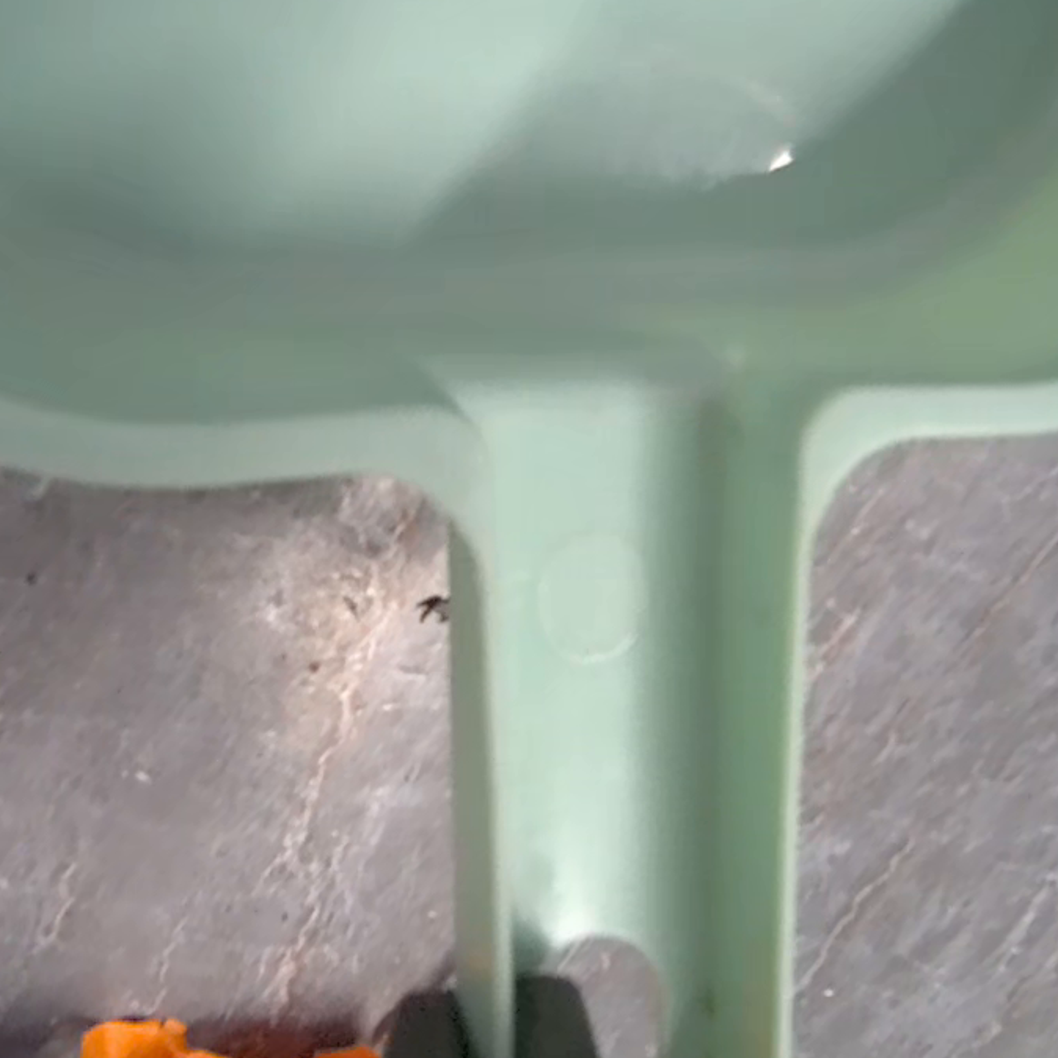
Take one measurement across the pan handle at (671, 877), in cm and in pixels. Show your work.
Actual size ~ 2.7 cm
Edge pixels: (458, 870), (792, 882)
Size in the image = sqrt((792 - 458)**2 + (882 - 870)**2) = 334 px
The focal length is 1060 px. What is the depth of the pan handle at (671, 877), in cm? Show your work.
Depth = focal length * actual size / size in the image = 1060 * 2.7 / 334 = 8.6 cm
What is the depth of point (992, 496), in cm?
15.1
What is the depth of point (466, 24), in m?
0.099
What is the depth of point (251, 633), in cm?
12.9
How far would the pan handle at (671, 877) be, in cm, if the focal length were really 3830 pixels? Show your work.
Depth = focal length * actual size / size in the image = 3830 * 2.7 / 334 = 31.0 cm
